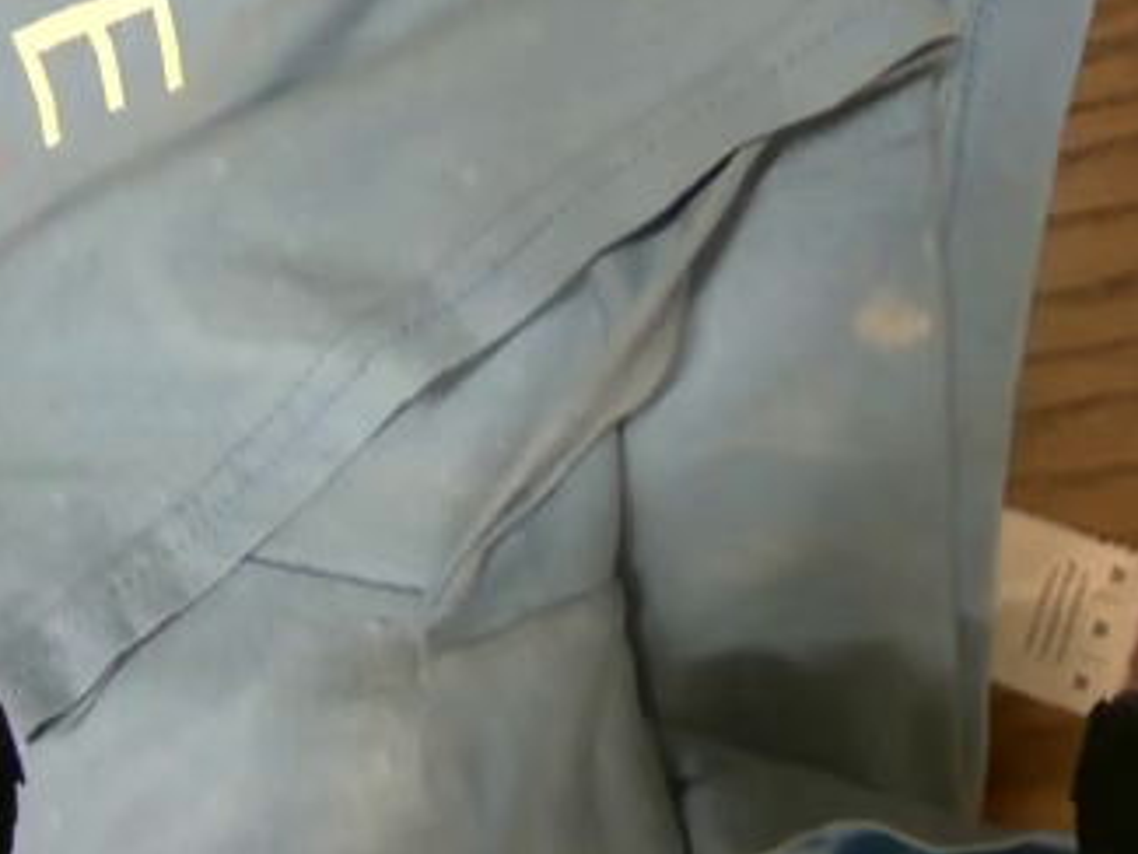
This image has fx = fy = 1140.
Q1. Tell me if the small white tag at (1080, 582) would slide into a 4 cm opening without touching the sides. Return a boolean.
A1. true

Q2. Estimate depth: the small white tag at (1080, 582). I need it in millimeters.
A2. 174 mm

